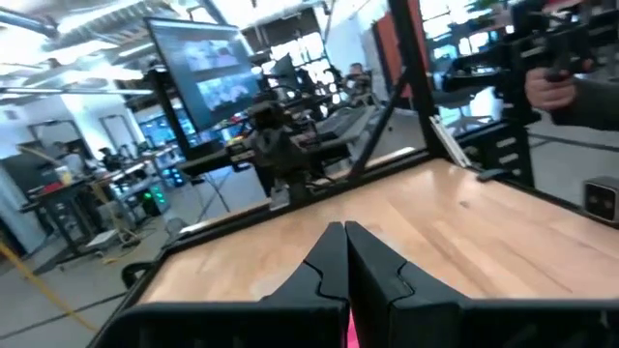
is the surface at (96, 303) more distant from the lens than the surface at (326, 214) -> yes
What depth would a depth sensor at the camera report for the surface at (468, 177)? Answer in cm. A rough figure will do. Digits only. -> 64
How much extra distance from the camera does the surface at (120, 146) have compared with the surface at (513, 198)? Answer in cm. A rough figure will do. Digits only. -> 442
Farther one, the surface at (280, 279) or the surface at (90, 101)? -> surface at (90, 101)
